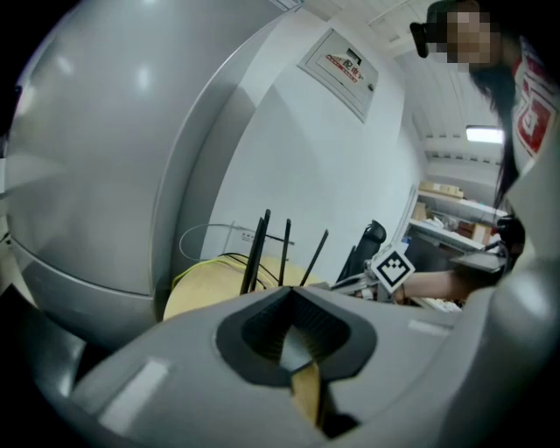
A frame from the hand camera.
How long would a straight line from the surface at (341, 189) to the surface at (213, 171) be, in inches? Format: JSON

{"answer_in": 25.4}

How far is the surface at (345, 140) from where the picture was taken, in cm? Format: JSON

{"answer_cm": 56.1}

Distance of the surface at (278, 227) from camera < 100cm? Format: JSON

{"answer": true}

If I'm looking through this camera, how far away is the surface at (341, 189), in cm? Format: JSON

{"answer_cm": 63.7}

